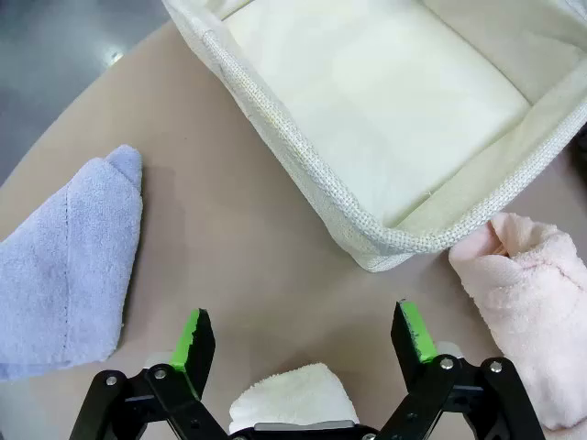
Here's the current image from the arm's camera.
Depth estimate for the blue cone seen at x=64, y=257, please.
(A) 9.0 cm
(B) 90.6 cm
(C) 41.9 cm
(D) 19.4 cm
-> D
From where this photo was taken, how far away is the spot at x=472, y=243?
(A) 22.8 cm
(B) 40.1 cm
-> A
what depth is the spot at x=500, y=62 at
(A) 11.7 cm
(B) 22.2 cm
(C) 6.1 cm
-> B
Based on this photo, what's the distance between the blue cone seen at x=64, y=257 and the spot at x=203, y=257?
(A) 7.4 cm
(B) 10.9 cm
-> B
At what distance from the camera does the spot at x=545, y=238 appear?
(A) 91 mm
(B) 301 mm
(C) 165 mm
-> C
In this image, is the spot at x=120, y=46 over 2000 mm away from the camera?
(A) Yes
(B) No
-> B
